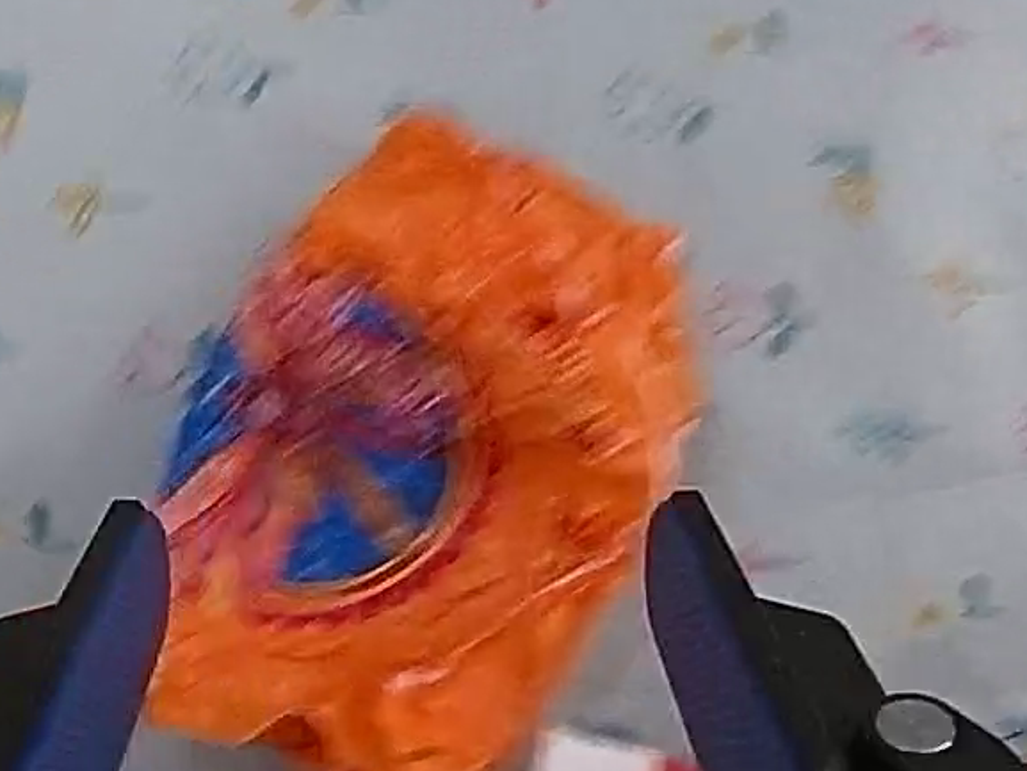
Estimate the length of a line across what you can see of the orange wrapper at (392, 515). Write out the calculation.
Real size ≈ 12.6 cm
Opposite edges: (278, 748), (560, 174)
Size in the image = √((560 − 278)² + (748 − 174)²) = 640 px
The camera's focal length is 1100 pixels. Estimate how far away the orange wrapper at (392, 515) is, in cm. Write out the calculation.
Depth = focal length × real size ÷ size in the image = 1100 × 12.6 ÷ 640 = 21.7 cm
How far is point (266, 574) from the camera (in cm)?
19.9
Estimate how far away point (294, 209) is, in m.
0.234
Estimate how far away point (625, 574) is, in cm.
19.4
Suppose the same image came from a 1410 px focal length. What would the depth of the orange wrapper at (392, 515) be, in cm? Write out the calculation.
Depth = focal length × real size ÷ size in the image = 1410 × 12.6 ÷ 640 = 27.8 cm
